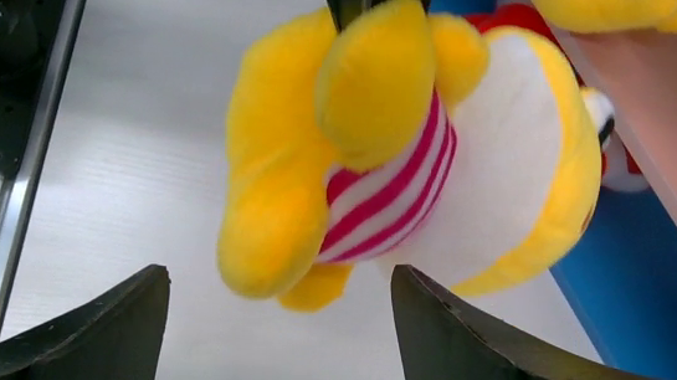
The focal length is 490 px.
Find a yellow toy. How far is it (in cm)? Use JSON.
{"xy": [414, 138], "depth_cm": 13.5}
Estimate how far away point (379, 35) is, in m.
0.117
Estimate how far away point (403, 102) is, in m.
0.122
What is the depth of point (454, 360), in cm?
9.6
